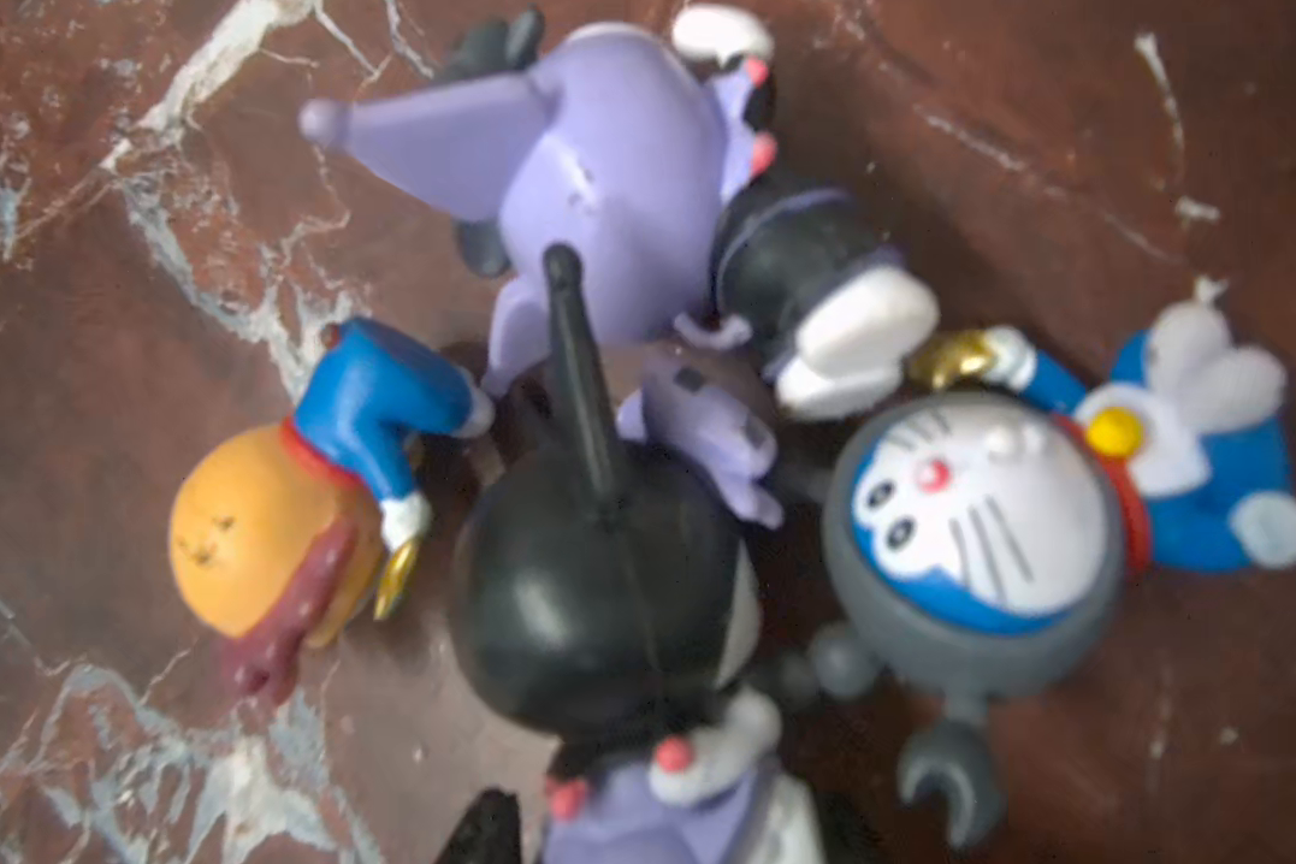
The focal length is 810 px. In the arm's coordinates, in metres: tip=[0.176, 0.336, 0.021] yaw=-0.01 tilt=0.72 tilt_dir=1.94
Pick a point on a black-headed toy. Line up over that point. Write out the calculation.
Black-headed toy: at (601, 589)
Spot straight below the gripper: (642, 829)
Error right in the image ≈ 0.004 m
Error up in the image ≈ 0.027 m
Image right, in the arm's axes = (cos(yaw), sin(yaw)) = (cos(-0.01), sin(-0.01)) = (1.000, -0.010)
Image up, in the arm's axes = (-sin(yaw), cos(yaw)) = (0.010, 1.000)
Move = error right · image right + error up · image up = 0.004 · (1.000, -0.010) + 0.027 · (0.010, 1.000) = (0.004, 0.027) m
Target = tip + move = (0.176, 0.336) + (0.004, 0.027) = (0.180, 0.363) m
Distance to move = √(0.004² + 0.027²) = 0.027 m
Already lined up (within 0.02 m)? 0.027 ≥ 0.02, so no
